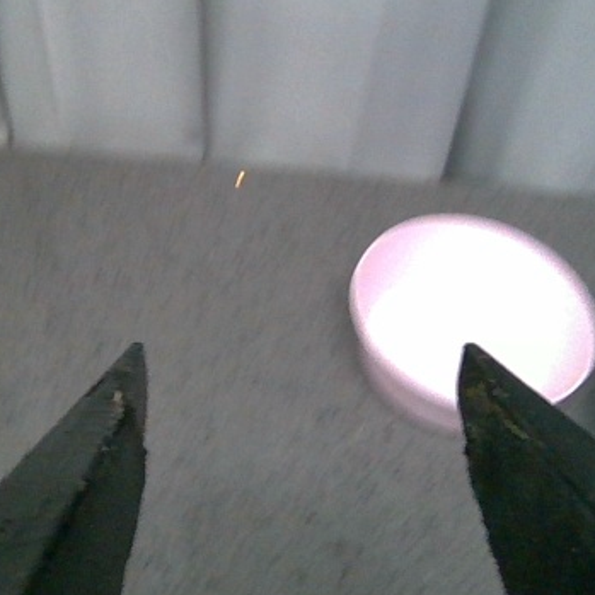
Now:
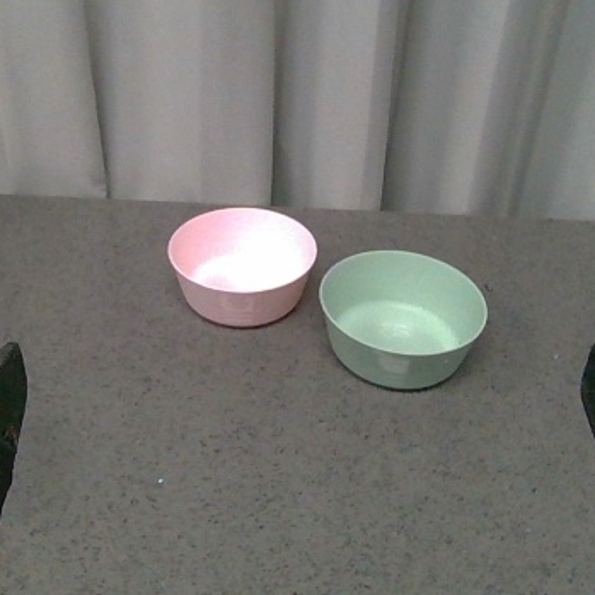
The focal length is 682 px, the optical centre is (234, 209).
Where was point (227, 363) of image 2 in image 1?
[463, 516]
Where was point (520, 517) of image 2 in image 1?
out of view
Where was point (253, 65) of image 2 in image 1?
out of view
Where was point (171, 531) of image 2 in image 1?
out of view
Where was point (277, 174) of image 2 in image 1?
[456, 129]
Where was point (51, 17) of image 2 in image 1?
out of view
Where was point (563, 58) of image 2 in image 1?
out of view
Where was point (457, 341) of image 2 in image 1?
out of view
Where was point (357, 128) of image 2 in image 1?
out of view
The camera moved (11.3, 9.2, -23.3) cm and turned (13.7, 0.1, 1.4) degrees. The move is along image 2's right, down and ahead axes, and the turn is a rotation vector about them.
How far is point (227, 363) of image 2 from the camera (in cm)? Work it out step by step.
In image 1: (463, 516)
Lens distortion: small
Without the rotation = (463, 516) rotated by (-13.7, -0.1, -1.4) degrees = (508, 733)
Disparity in y = 733 - 363 = 370 px
Pixels from centre = 733 - 209 = 524 px
Depth = (focal length · move down - pixels from centre · move ahead) / disparity = (682 · 9.2 - 524 · (-23.3)) / 370 = (6274.4 - (-12209.2)) / 370 = 18483.6 / 370 = 50.0 cm
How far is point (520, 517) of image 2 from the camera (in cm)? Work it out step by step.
In image 1: out of view, so can't triangulate
Estimated depth ≈ 38.8 cm
